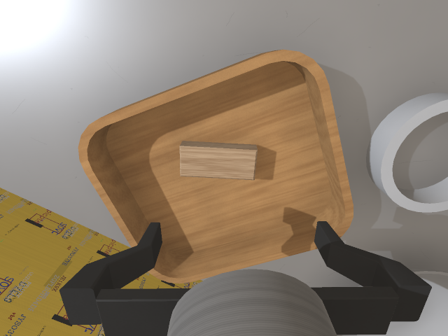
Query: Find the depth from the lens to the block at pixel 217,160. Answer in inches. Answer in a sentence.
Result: The estimated depth of the block at pixel 217,160 from the camera is 8.2 in.
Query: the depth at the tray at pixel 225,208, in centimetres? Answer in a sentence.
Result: Along the camera's viewing axis, the tray at pixel 225,208 is 24.4 cm out.
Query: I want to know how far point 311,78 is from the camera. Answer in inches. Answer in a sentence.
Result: The z-distance from the camera to point 311,78 is 7.0 in.
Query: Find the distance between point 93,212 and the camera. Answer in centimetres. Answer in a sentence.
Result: From the lens, point 93,212 is about 25.2 cm away.
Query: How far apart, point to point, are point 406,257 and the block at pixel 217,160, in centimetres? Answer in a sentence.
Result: Going straight from point 406,257 to the block at pixel 217,160 covers 22.1 cm.
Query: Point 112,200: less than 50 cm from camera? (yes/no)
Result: Yes
